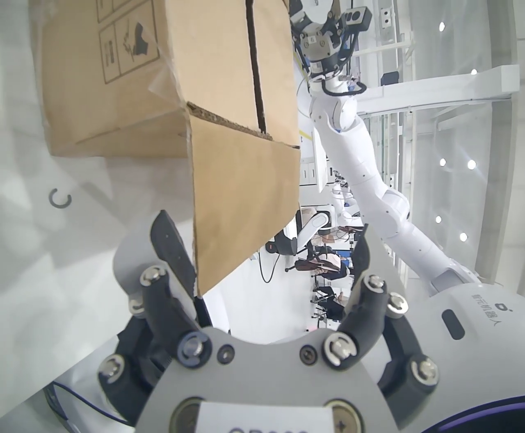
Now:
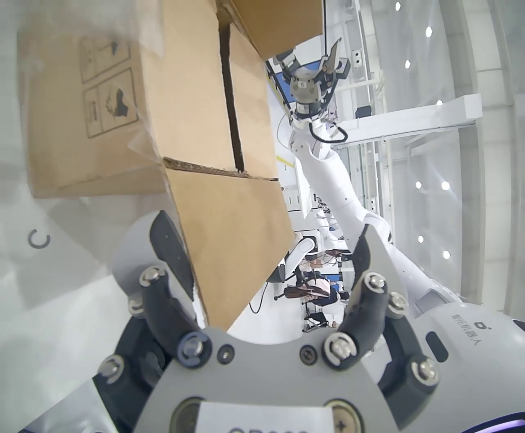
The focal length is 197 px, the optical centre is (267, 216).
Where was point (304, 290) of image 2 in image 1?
[315, 264]
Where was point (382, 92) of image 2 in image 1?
[412, 57]
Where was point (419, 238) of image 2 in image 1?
[436, 219]
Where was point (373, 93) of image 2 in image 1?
[402, 58]
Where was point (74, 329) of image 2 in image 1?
[101, 286]
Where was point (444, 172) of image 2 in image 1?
[471, 150]
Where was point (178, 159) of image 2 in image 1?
[202, 107]
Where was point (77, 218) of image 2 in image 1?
[97, 179]
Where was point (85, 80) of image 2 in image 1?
[101, 18]
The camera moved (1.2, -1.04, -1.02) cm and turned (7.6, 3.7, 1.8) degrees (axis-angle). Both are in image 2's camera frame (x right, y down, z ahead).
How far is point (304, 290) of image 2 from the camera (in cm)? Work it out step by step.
Same point in image 1: (315, 264)
Lens distortion: small
With the camera's turn undone = (315, 264) rotated by (-7.6, -3.7, -1.8) degrees = (305, 290)
Disparity in x = 305 − 304 = 1 px, too small to triangulate
Depth ≈ 282.0 cm
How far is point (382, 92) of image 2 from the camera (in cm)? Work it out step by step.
Same point in image 1: (412, 57)
Lens distortion: too large to triangulate
Depth ≈ 527.2 cm
